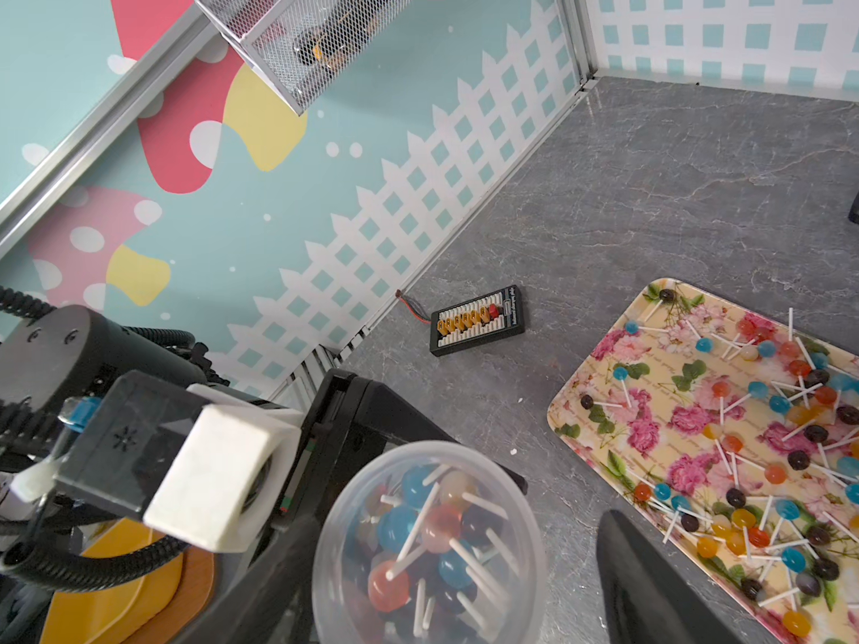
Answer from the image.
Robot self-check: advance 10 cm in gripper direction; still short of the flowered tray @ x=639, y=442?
Yes.
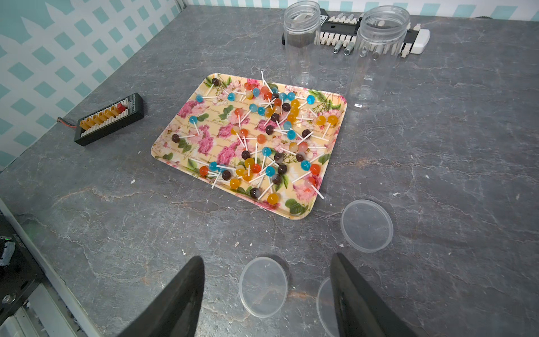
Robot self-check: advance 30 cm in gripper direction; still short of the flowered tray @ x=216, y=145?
No.
